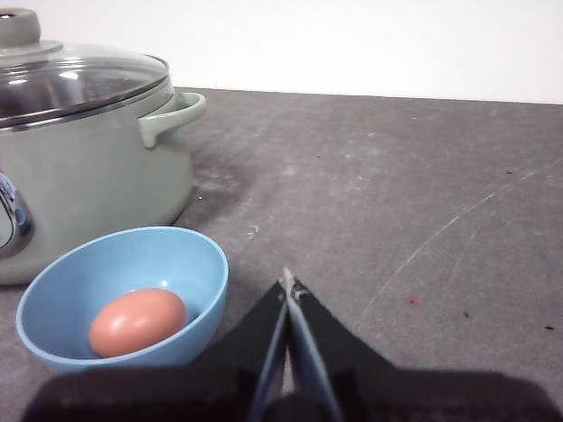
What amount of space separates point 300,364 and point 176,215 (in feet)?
0.992

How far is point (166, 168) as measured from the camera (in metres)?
0.348

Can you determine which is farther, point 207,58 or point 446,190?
point 207,58

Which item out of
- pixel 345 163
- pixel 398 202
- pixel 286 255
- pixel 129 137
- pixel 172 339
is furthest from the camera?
pixel 345 163

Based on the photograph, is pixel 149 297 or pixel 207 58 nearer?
pixel 149 297

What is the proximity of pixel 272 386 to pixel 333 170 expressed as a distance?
0.405 metres

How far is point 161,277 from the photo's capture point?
300mm

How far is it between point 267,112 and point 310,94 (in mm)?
120

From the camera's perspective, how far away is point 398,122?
61.7cm

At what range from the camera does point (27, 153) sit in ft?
0.877

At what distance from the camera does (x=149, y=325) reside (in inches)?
9.73

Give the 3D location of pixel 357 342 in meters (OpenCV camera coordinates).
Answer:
(0.017, 0.029, 0.090)

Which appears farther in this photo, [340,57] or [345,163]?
[340,57]

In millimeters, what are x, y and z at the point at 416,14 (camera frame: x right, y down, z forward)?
(219, -319, 659)

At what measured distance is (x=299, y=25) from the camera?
28.49 inches

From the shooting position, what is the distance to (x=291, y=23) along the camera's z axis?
72.7 centimetres

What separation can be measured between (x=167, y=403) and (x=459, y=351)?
0.254 metres

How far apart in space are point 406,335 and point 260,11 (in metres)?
0.648

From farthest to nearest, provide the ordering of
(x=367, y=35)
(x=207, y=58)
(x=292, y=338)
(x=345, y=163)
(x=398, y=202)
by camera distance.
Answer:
(x=207, y=58) → (x=367, y=35) → (x=345, y=163) → (x=398, y=202) → (x=292, y=338)

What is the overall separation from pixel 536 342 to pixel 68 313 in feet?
0.997

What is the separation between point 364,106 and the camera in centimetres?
68.9

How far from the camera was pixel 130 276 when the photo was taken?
29.7cm

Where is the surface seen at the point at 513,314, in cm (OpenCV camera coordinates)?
(16.3, 7.3, 28.4)
